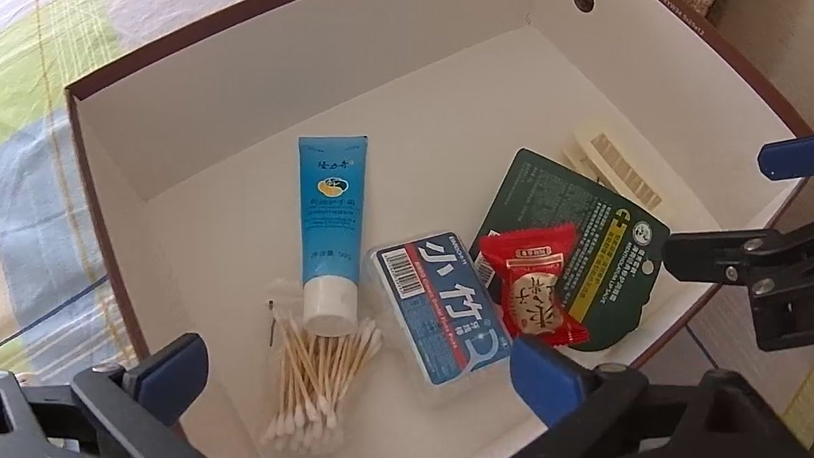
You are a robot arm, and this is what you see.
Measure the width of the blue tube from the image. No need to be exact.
3 cm
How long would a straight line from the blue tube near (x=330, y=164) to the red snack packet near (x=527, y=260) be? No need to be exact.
14 cm
